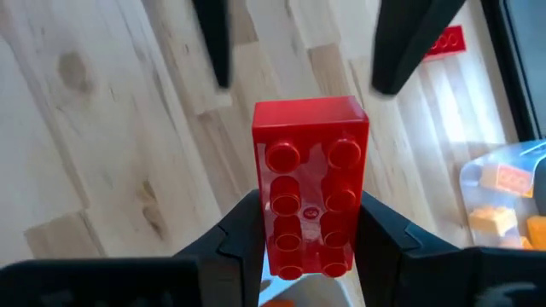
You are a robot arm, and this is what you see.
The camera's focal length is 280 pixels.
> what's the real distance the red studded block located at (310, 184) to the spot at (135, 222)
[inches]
7.4 inches.
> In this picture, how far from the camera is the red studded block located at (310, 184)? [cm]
8.2 centimetres.
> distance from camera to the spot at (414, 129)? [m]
0.322 metres.
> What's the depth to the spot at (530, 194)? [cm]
34.9 centimetres.
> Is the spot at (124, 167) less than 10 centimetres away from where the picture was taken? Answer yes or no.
No.
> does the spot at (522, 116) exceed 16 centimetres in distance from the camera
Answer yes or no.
Yes.
